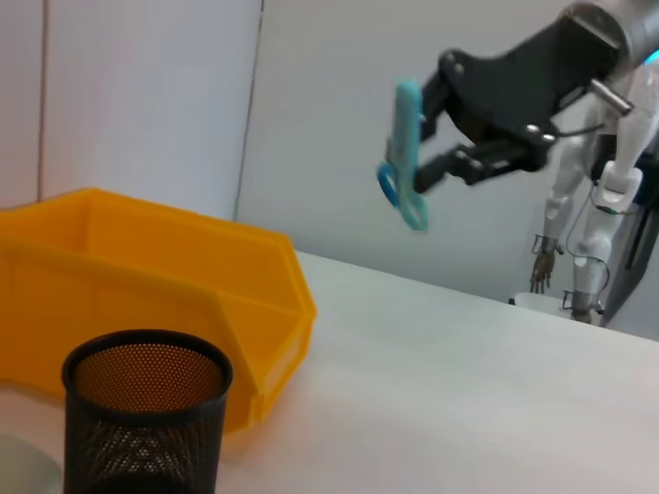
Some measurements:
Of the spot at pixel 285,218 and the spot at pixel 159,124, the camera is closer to the spot at pixel 159,124.
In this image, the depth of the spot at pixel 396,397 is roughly 534 mm.
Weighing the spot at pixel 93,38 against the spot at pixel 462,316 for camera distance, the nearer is the spot at pixel 93,38.
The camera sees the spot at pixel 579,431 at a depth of 532 mm.
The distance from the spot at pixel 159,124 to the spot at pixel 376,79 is 303 mm.
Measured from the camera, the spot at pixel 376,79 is 806 mm away.
